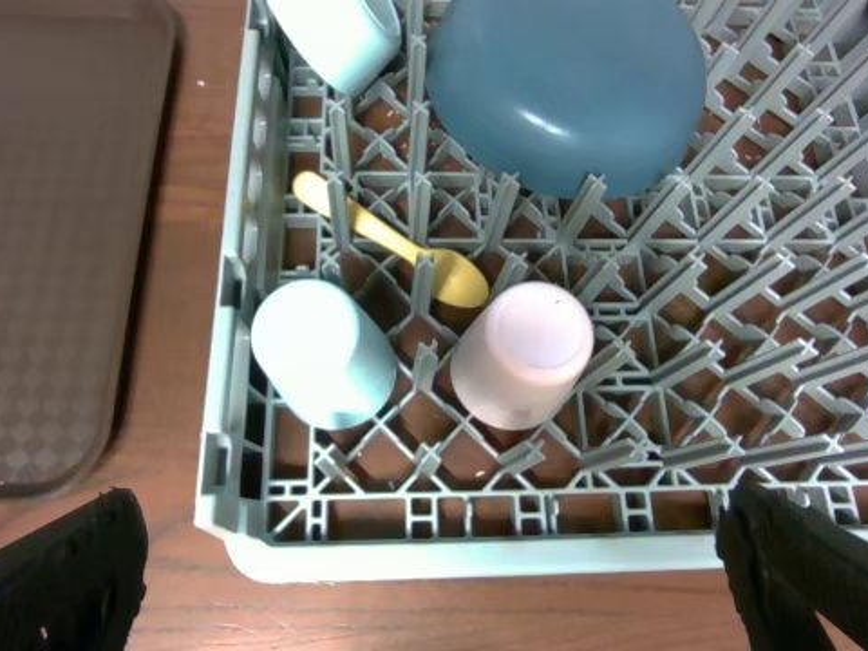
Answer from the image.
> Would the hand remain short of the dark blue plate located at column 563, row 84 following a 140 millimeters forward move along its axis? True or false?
true
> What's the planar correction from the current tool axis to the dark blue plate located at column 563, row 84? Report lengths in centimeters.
8.6 right, 5.5 up
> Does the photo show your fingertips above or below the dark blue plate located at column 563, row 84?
below
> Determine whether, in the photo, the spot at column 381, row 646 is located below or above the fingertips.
below
